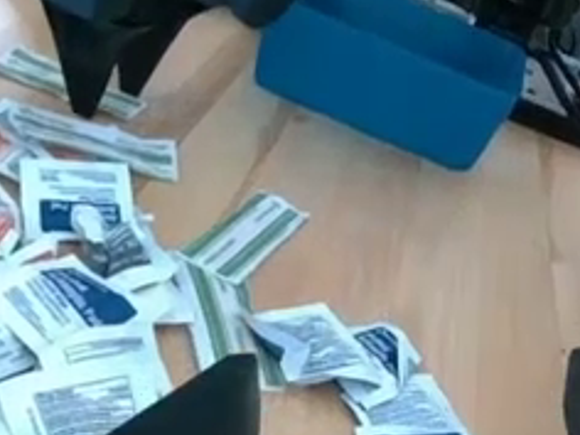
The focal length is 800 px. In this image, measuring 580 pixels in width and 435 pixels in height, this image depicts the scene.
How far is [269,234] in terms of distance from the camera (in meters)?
0.421

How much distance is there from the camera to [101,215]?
0.383m

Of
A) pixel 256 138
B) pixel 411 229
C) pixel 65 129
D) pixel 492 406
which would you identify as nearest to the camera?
pixel 492 406

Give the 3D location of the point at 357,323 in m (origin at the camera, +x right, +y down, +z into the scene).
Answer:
(0.033, 0.051, 0.383)

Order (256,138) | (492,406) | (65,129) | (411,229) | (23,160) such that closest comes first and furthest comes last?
1. (492,406)
2. (23,160)
3. (65,129)
4. (411,229)
5. (256,138)

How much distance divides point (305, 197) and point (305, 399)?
16.0cm

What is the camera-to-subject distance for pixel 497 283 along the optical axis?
453 mm

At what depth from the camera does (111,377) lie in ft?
0.969

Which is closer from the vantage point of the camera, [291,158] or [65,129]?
[65,129]

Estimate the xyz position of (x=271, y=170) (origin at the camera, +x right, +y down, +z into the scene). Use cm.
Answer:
(-1.0, -2.8, 48.0)

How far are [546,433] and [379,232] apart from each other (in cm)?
15.1

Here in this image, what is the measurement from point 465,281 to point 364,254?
6.1 centimetres

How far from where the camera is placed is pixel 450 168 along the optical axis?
1.824 ft

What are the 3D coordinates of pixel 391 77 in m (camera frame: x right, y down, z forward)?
(0.069, -0.094, 0.534)

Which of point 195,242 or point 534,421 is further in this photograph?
point 195,242

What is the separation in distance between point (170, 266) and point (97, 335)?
0.065 m

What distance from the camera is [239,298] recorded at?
1.214ft

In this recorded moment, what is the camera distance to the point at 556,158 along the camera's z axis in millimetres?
640

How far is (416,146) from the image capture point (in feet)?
1.823

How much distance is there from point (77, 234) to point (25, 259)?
0.031m

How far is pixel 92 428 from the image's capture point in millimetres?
276

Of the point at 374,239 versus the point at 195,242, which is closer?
the point at 195,242

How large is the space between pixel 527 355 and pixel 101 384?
22.1 cm
